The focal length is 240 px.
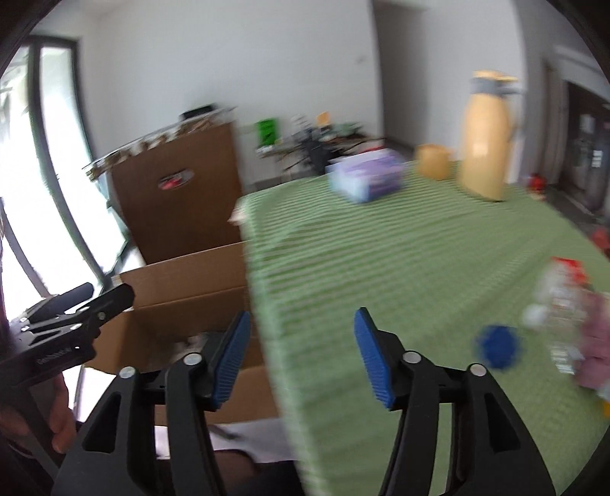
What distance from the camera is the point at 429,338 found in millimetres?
199

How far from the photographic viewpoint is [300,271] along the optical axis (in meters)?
0.300

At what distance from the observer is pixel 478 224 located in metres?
0.338

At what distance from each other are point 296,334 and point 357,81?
2751 millimetres

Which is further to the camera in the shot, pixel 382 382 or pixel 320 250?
pixel 320 250

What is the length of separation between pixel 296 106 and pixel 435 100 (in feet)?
6.771

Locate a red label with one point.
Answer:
[577,271]

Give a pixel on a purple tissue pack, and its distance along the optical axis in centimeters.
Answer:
(366,176), 40.7 centimeters

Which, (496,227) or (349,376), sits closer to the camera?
(349,376)

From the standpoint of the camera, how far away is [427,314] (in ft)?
0.728

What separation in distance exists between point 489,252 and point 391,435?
0.299 metres

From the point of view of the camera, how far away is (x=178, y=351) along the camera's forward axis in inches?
16.51

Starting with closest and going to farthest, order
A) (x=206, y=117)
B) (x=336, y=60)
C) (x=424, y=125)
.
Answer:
(x=206, y=117)
(x=336, y=60)
(x=424, y=125)

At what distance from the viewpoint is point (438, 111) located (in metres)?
2.460

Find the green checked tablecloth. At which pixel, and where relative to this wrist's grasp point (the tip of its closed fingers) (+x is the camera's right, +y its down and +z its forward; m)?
[400, 260], offset (0.129, -0.027, 0.166)

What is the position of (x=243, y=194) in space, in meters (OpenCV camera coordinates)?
(-0.159, -0.153, 0.598)

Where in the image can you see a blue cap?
(496, 345)

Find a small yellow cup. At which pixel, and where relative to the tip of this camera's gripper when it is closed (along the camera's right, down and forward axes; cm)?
[433,162], offset (32.2, -26.0, 36.1)

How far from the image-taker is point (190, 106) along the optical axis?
67.82 inches

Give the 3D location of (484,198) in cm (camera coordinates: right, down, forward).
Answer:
(41.6, -12.5, 41.0)

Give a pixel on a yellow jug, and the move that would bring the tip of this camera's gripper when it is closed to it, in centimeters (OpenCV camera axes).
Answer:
(484, 141), offset (38.8, -27.4, 22.0)

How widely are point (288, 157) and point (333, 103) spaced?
813mm

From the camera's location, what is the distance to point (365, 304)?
0.808 feet
